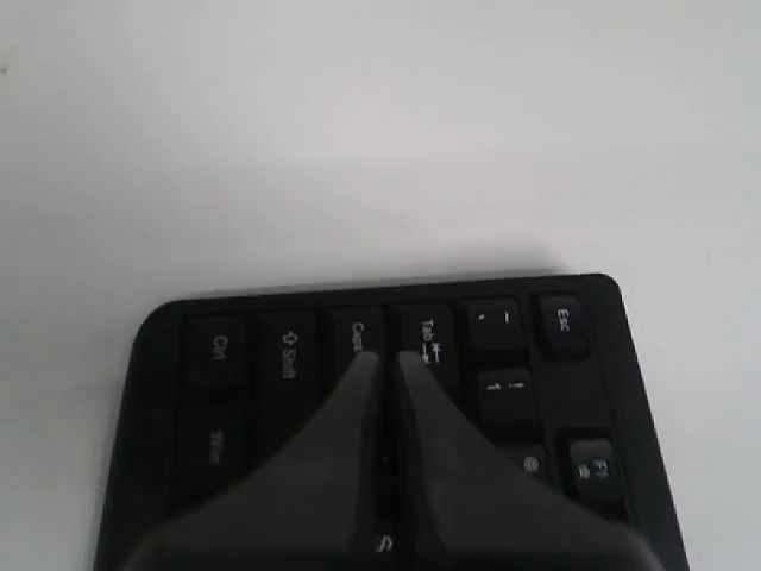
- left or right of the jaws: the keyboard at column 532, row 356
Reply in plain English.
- With respect to the fingers, the keyboard at column 532, row 356 is located on the right.
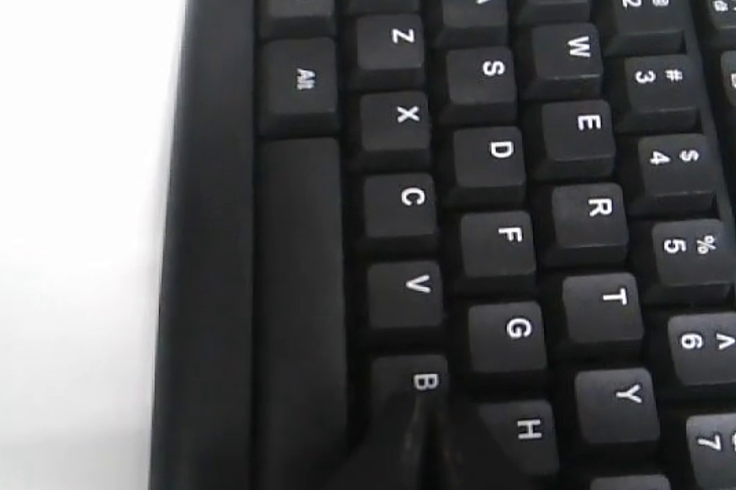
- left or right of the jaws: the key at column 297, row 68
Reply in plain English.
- With respect to the fingers, the key at column 297, row 68 is located on the left.
